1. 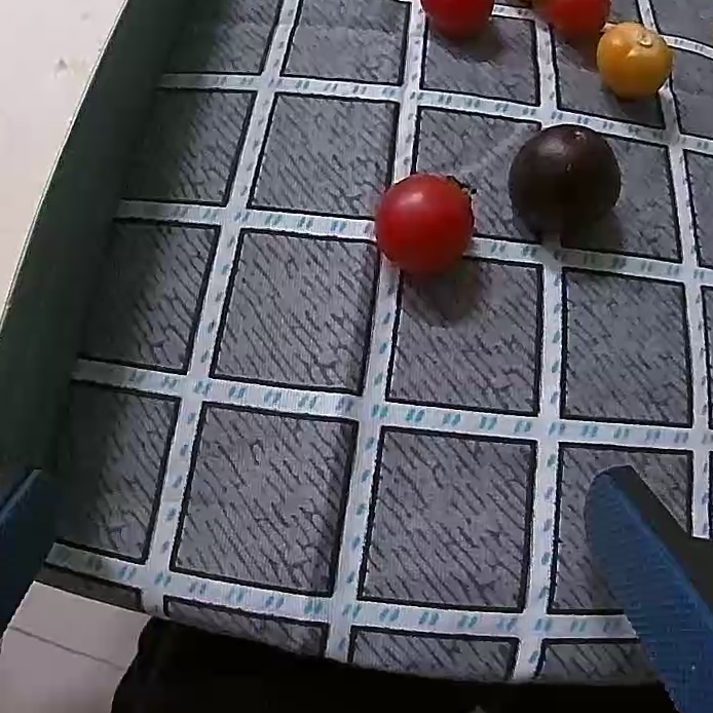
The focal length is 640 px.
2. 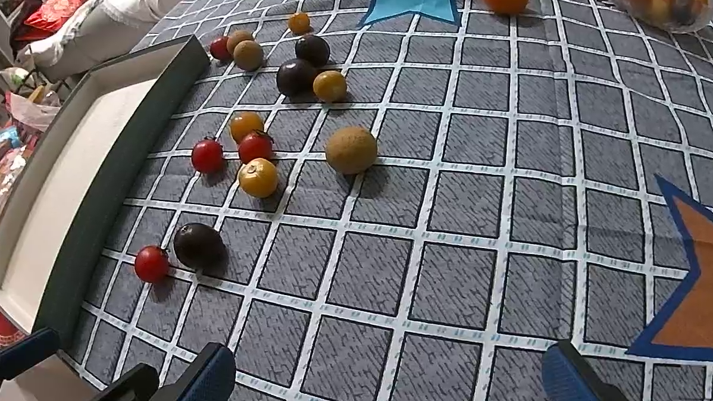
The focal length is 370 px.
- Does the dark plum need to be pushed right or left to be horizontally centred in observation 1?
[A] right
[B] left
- B
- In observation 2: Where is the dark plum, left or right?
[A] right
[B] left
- B
